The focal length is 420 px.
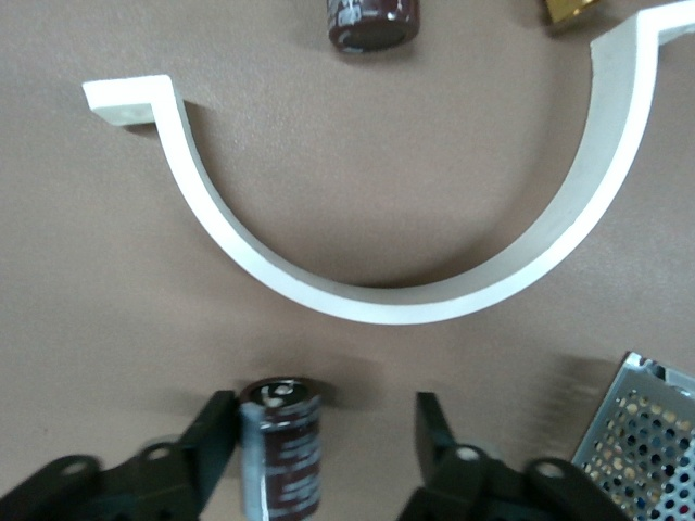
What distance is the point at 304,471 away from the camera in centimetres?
14.3

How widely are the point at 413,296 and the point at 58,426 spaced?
0.146 m

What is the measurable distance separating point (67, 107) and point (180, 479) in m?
0.129

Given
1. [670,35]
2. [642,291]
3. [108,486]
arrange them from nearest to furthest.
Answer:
[108,486], [670,35], [642,291]

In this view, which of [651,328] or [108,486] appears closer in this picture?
[108,486]

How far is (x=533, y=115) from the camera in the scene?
0.158 metres

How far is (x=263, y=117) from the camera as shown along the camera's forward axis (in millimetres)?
151

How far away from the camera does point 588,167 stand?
150 millimetres

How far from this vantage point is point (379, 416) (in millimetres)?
173

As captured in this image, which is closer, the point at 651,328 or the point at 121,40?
the point at 121,40

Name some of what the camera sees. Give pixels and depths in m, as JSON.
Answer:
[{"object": "dark brown capacitor", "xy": [280, 445], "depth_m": 0.139}]

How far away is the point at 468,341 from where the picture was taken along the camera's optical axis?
0.561 ft

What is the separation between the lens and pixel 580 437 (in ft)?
0.598

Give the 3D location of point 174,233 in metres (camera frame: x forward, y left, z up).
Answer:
(0.155, 0.065, 0.012)

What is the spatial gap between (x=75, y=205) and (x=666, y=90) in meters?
0.225

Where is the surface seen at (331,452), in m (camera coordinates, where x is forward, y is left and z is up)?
(0.174, 0.008, -0.078)

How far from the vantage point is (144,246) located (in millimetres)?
154

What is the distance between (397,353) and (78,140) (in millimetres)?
141
